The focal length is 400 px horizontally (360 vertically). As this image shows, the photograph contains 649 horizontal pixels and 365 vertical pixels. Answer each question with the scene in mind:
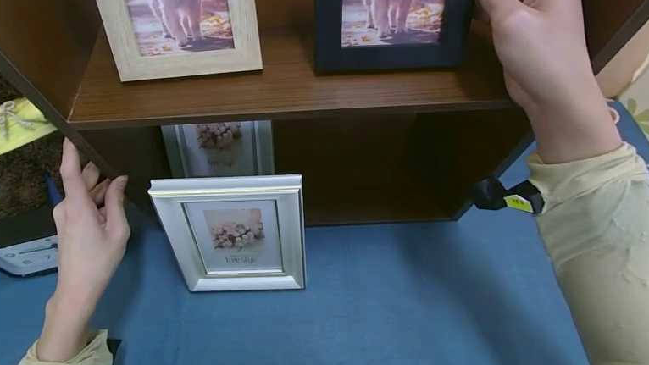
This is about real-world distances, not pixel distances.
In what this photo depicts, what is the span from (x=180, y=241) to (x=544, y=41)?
391 mm

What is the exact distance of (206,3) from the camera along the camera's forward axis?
11.16 inches

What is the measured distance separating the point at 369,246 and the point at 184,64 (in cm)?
38.0

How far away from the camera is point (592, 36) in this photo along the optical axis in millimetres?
268

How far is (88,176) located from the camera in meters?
0.378

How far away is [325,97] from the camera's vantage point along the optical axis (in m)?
0.315

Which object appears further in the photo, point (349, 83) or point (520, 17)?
point (349, 83)

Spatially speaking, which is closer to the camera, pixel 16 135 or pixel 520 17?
pixel 520 17

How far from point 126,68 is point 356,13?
18.8cm

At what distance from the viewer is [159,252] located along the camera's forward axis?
54.0cm

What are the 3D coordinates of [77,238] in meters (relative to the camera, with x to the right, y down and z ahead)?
(-0.223, 0.056, 0.351)

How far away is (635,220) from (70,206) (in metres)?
0.430

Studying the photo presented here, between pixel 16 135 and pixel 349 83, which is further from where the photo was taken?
pixel 16 135

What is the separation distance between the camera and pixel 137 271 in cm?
53.8

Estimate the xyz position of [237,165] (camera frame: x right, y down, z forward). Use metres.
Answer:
(-0.121, -0.026, 0.553)

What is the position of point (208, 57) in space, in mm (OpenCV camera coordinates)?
(-92, -111, 303)

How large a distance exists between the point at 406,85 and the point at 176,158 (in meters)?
0.343

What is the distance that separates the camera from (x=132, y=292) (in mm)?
528

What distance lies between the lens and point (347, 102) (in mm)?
313

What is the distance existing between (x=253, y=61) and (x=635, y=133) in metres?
0.648

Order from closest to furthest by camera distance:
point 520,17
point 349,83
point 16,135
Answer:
1. point 520,17
2. point 349,83
3. point 16,135

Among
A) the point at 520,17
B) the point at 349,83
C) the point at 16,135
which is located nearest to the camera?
the point at 520,17

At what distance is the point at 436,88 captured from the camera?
1.070 feet
